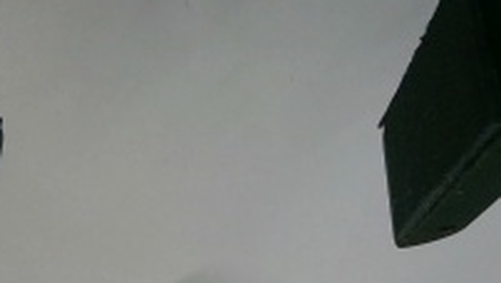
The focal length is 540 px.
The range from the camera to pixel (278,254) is 22.9 cm.
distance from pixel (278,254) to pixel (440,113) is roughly 15.5 cm
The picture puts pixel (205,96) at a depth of 17.7 cm.
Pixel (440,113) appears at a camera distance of 8.4 cm.
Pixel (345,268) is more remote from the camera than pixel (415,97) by 14.0 cm.
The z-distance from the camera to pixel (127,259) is 23.3 cm.
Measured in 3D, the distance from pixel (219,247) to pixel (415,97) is 14.9 cm.
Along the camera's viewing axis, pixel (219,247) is 22.6 cm out.
